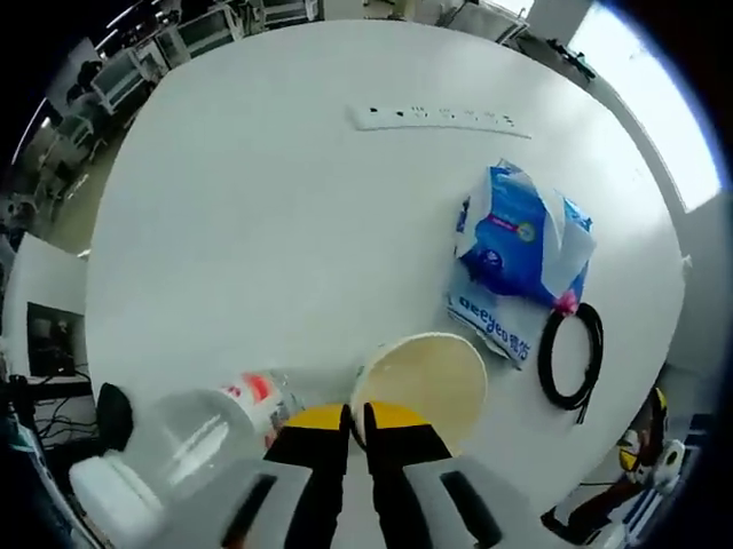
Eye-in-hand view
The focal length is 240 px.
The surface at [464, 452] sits 7.1 in from the camera.
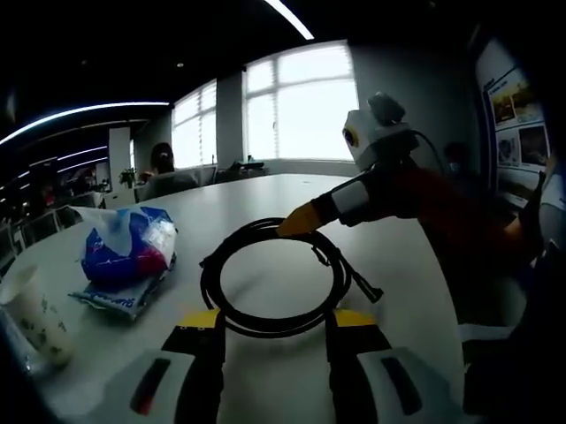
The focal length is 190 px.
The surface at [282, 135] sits 96.5 in from the camera.
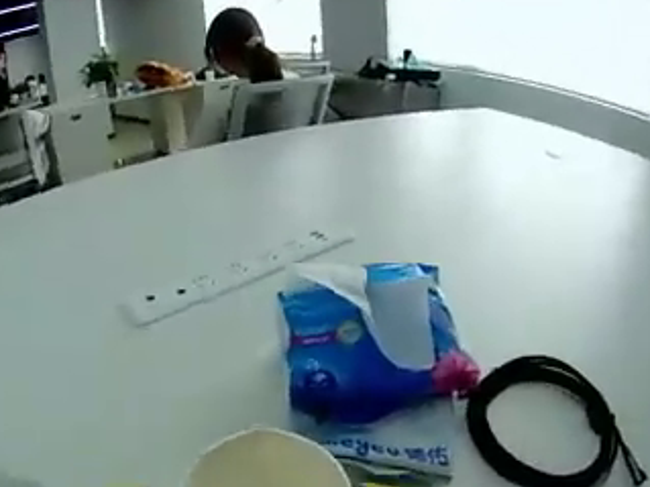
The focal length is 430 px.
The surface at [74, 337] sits 14.2 in from the camera.
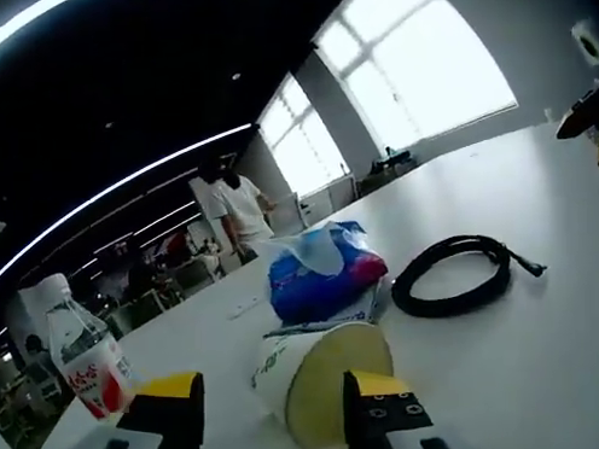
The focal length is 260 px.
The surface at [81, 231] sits 165.2 in from the camera.
